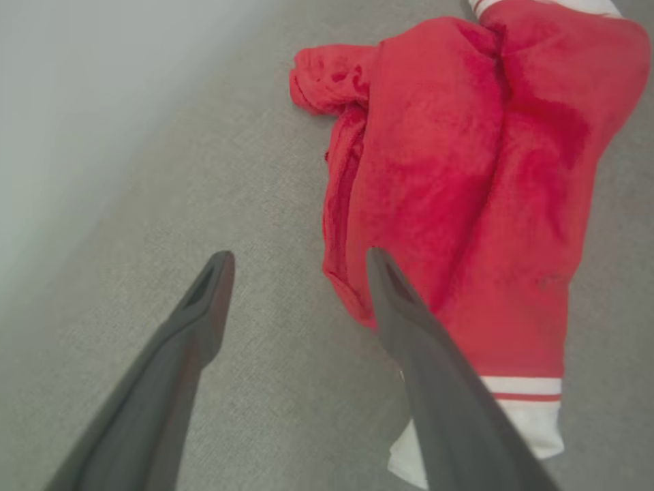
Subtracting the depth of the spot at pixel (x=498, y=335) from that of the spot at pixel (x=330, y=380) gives 3.5 centimeters.
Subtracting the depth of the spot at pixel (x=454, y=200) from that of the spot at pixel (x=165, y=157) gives 10.0 centimeters.
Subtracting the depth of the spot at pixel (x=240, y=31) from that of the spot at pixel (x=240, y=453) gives -26.8 centimeters.
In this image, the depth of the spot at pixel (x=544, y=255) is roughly 20.3 centimeters.
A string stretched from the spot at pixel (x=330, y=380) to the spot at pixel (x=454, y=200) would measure 14.9 centimeters.
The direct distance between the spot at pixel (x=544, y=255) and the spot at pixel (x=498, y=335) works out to 5.6 centimeters.
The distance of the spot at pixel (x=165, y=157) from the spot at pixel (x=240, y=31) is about 30.1 centimeters.
